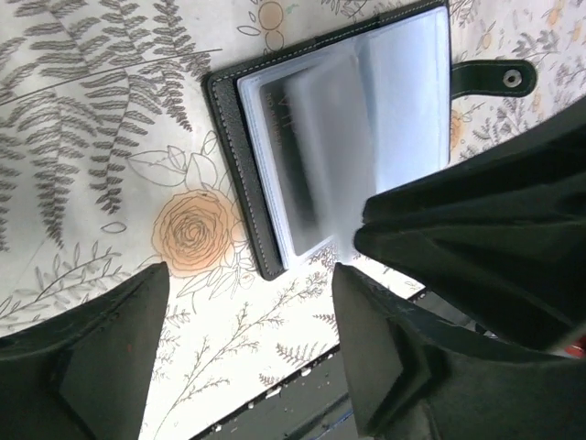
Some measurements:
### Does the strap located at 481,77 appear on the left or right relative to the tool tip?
Right

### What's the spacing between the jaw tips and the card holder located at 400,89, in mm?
135 millimetres

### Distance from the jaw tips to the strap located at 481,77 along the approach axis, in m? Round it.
0.14 metres

